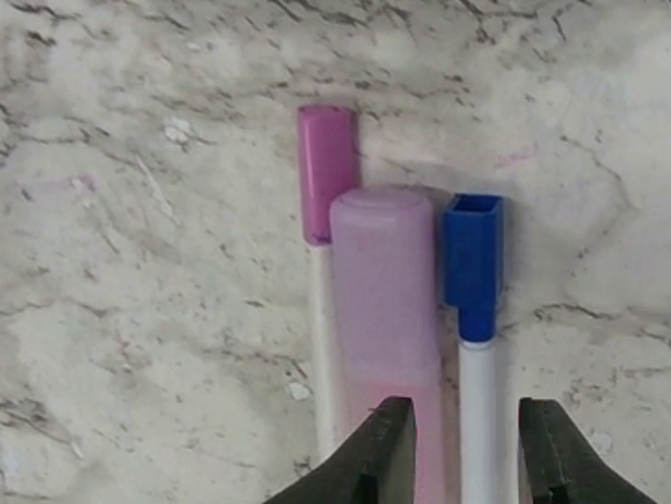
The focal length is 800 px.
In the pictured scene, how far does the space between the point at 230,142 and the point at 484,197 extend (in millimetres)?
64

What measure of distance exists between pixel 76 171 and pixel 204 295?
1.74 inches

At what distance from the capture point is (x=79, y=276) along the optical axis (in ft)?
0.77

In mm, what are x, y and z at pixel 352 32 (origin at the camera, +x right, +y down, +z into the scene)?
(4, -48, 181)

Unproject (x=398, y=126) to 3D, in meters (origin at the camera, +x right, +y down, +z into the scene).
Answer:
(0.015, -0.028, 0.185)

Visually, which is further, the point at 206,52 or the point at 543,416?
the point at 206,52

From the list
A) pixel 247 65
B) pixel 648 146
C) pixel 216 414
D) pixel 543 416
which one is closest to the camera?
pixel 543 416

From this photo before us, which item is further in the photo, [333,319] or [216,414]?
[216,414]

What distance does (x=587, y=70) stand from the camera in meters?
0.16

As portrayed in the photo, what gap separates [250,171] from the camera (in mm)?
204

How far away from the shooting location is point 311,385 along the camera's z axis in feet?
0.72

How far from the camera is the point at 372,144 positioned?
0.19m

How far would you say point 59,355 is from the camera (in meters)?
0.25

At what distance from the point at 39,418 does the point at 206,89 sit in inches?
4.90

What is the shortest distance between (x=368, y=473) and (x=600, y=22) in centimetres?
10.8

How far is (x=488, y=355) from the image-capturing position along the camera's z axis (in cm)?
19.0

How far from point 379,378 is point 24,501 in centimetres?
15.2

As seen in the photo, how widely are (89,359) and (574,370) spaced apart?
0.14 metres

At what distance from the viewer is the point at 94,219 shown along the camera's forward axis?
0.23 meters

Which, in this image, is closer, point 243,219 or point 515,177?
point 515,177

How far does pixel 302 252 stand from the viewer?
20.7 centimetres

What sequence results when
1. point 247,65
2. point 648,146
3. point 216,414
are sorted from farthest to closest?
point 216,414 → point 247,65 → point 648,146

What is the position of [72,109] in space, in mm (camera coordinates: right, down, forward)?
(-63, -34, 216)
